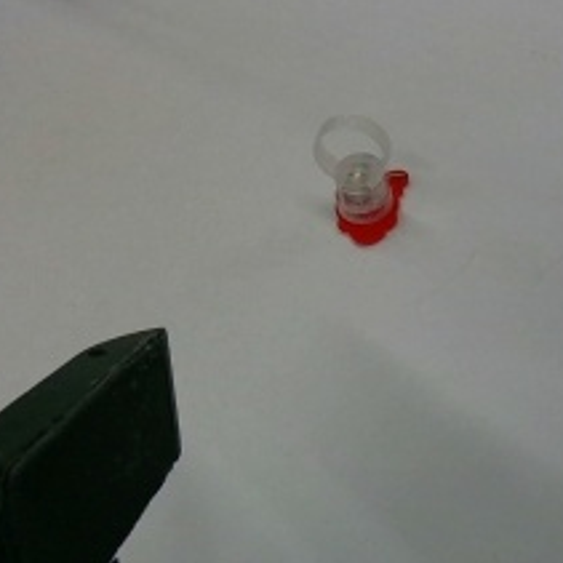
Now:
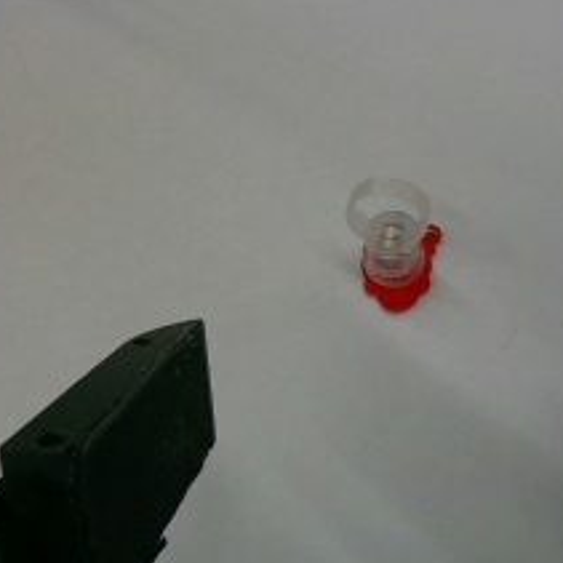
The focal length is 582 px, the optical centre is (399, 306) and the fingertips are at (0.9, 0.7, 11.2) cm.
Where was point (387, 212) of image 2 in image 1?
[354, 154]
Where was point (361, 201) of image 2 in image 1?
[326, 137]
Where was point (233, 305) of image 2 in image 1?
[219, 250]
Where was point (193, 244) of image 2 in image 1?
[184, 203]
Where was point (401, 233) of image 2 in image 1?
[367, 171]
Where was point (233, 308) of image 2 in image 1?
[219, 253]
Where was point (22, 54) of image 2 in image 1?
[35, 59]
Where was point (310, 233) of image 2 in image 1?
[290, 185]
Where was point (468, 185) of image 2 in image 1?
[433, 135]
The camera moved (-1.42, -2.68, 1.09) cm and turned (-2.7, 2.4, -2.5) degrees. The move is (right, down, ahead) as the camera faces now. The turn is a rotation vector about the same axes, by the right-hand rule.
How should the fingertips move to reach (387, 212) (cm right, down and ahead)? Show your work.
Same point in image 1: (354, 154)
Lens distortion: small
Corrected for the turn = (354, 154) rotated by (2.7, -2.4, 2.5) degrees = (336, 121)
Disparity in y = 121 - 212 = -91 px
Pixels from centre = 121 - 306 = -185 px
Depth = (focal length * move down - pixels from centre * move ahead) / disparity = (582 * (-2.68) - (-185) * 1.09) / (-91) = (-1559.76 - (-201.65)) / (-91) = -1358.11 / (-91) = 14.9 cm
Right of the camera = (x - centre x) * depth / focal length = (387 - 399) * 14.9 / 582 = -0.3 cm
Down from the camera = (y - centre y) * depth / focal length = (212 - 306) * 14.9 / 582 = -2.4 cm
Offset = (right, down, depth) - fingertips = (-0.3, -2.4, 14.9) - (0.9, 0.7, 11.2) = (-1.2, -3.1, 3.7) cm
Between the fingers? no
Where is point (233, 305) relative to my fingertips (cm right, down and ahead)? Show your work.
Same point in image 1: (219, 250)
Lens distortion: small
Corrected for the turn = (219, 250) rotated by (2.7, -2.4, 2.5) degrees = (194, 213)
Disparity in y = 213 - 305 = -92 px
Pixels from centre = 213 - 306 = -93 px
Depth = (focal length * move down - pixels from centre * move ahead) / disparity = (582 * (-2.68) - (-93) * 1.09) / (-92) = (-1559.76 - (-101.37)) / (-92) = -1458.39 / (-92) = 15.9 cm
Right of the camera = (x - centre x) * depth / focal length = (233 - 399) * 15.9 / 582 = -4.5 cm
Down from the camera = (y - centre y) * depth / focal length = (305 - 306) * 15.9 / 582 = 0.0 cm
Offset = (right, down, depth) - fingertips = (-4.5, 0.0, 15.9) - (0.9, 0.7, 11.2) = (-5.4, -0.7, 4.7) cm
Between the fingers? no
